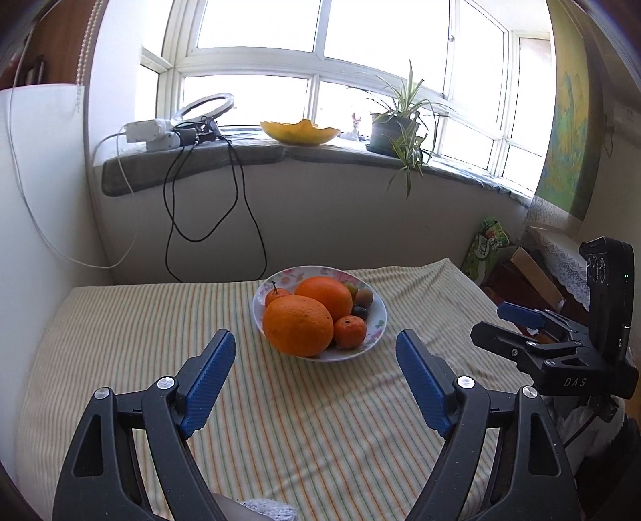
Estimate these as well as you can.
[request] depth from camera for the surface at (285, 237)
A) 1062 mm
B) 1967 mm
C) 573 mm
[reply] C
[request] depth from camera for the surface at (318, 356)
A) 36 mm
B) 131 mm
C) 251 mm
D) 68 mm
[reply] C
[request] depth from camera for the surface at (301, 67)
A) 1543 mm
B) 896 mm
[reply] B
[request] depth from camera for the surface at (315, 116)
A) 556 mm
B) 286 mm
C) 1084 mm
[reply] C
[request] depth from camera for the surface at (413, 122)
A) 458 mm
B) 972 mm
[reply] A
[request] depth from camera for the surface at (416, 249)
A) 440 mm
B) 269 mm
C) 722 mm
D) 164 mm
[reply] C
